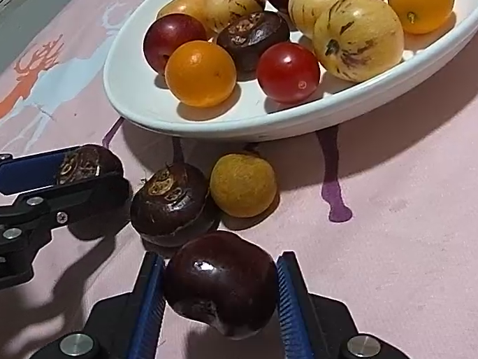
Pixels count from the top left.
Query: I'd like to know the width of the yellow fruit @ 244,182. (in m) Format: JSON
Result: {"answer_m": 0.027}
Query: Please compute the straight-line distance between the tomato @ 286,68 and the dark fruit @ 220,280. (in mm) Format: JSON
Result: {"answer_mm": 110}
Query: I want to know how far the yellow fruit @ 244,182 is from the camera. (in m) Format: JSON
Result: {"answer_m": 0.167}
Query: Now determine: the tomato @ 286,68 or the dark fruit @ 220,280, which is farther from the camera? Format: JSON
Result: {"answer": "tomato"}
